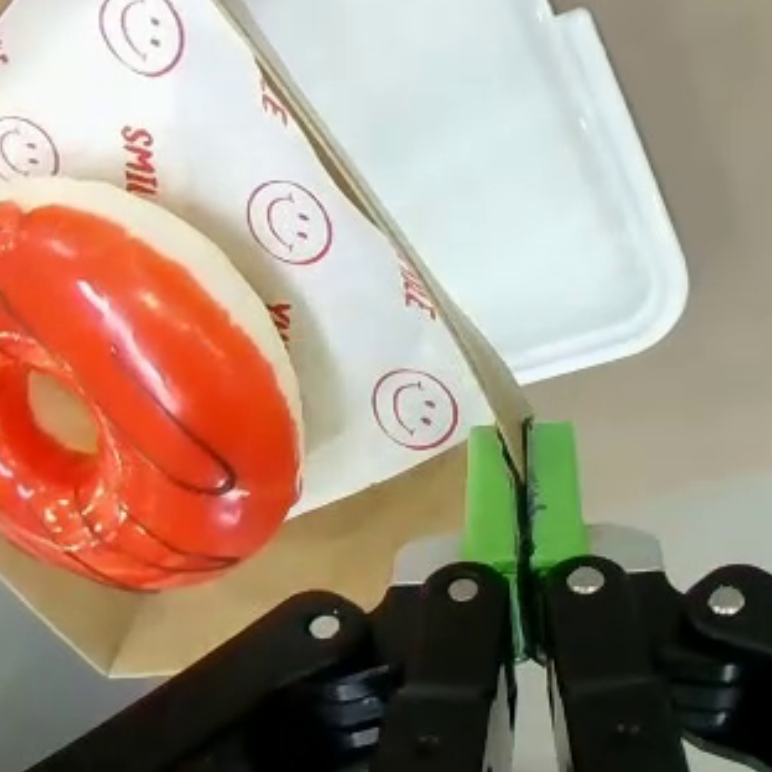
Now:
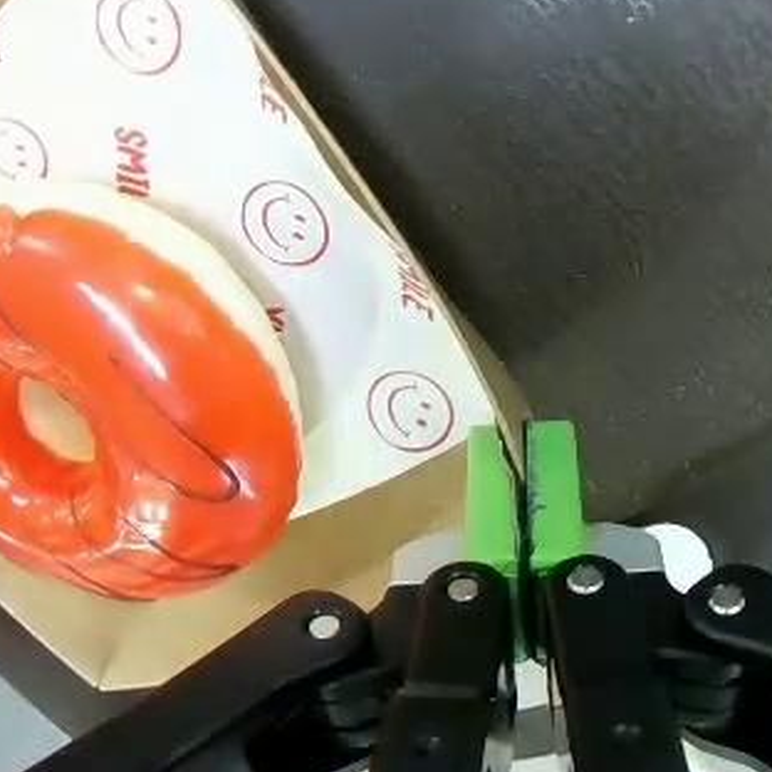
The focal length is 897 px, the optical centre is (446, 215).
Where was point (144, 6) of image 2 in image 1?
moved
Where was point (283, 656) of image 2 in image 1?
on the gripper
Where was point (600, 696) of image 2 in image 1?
on the gripper
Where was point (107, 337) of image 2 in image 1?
moved
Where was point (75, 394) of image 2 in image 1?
moved
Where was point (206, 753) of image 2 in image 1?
on the gripper
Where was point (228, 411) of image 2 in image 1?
moved
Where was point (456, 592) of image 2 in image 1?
on the gripper
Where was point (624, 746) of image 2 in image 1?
on the gripper
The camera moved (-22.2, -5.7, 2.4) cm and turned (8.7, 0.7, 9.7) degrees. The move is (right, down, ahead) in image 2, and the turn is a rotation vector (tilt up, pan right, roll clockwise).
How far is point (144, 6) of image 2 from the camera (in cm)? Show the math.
Match in image 1: it moved, so can't triangulate
Estimated depth ~ 14.5 cm
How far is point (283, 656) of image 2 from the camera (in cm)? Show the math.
Match in image 1: it moves with the camera, so can't triangulate
Estimated depth ~ 9.1 cm
